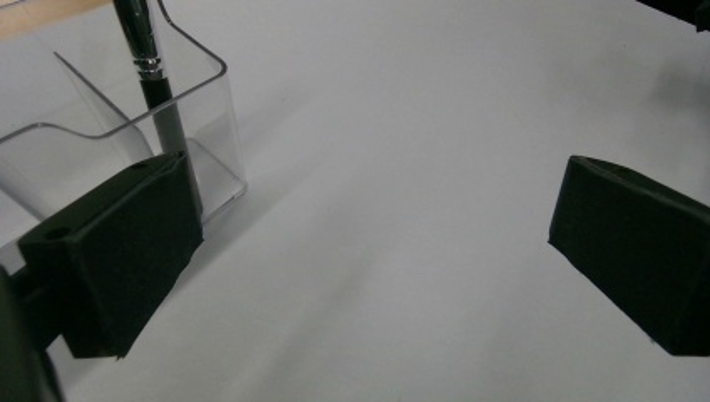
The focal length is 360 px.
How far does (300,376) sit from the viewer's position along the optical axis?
17.0 centimetres

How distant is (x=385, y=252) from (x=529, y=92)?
202 millimetres

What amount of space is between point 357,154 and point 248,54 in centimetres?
12.9

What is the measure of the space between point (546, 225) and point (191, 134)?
21.4 centimetres

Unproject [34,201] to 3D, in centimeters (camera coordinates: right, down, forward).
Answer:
(-10.4, 0.0, 11.7)

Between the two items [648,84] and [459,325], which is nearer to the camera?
[459,325]

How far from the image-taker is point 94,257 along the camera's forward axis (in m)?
0.06

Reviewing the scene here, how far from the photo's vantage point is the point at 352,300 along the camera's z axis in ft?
0.63

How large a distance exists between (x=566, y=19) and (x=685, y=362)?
1.112 feet

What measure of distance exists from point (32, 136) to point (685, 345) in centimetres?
16.2

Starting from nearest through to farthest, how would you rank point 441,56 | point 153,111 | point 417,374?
point 153,111 → point 417,374 → point 441,56

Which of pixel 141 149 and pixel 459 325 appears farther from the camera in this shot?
pixel 459 325

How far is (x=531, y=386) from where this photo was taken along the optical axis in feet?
0.59

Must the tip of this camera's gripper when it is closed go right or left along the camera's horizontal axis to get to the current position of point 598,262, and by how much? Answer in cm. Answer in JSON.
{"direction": "right", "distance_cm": 4.8}

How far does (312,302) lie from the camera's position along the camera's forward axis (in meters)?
0.19

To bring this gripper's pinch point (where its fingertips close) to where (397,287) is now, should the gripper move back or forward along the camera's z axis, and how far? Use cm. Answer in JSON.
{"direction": "forward", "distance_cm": 9.1}

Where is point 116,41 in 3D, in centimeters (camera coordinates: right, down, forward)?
(-18.3, -12.3, 27.6)

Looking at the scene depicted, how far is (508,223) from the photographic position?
0.23 metres

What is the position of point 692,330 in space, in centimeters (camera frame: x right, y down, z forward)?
(5.8, 2.2, 6.2)

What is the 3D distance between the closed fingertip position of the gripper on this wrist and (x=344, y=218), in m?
0.11

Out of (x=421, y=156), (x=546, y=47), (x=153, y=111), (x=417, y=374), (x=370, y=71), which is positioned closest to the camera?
(x=153, y=111)

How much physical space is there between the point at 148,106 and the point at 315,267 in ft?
0.37

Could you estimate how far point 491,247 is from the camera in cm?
22.0

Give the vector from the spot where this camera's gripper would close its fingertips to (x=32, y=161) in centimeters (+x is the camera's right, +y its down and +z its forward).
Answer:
(-10.2, -0.7, 0.1)

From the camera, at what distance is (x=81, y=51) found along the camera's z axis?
26.5 centimetres

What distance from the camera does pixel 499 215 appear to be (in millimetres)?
234

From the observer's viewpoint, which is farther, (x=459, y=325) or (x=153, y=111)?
(x=459, y=325)
